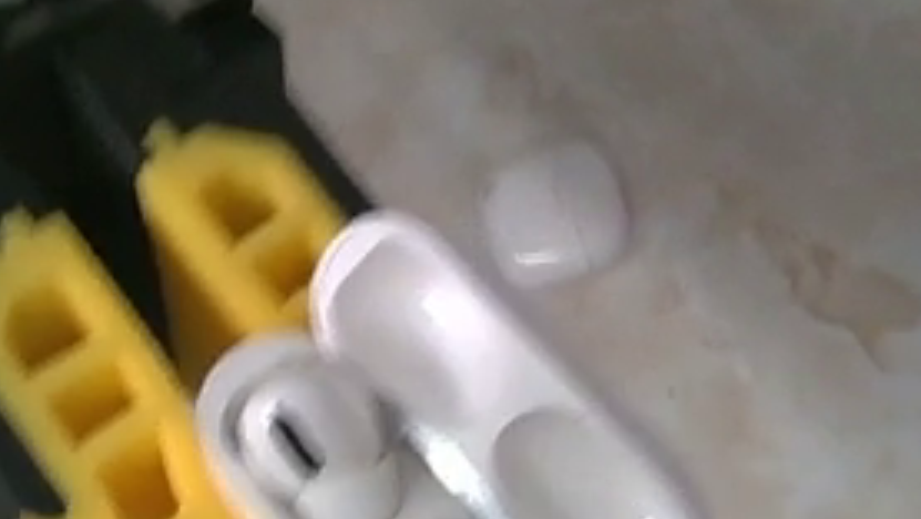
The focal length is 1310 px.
Holding which one near the lens would still let the robot see more of the scene, the charging case located at (513, 454) or the white earbud located at (314, 440)?
(A) the white earbud
(B) the charging case
-> (A) the white earbud
If your backpack had only a little room left, which would be easier to squeeze in: the white earbud located at (314, 440) or the charging case located at (513, 454)?
(A) the charging case
(B) the white earbud
-> (B) the white earbud
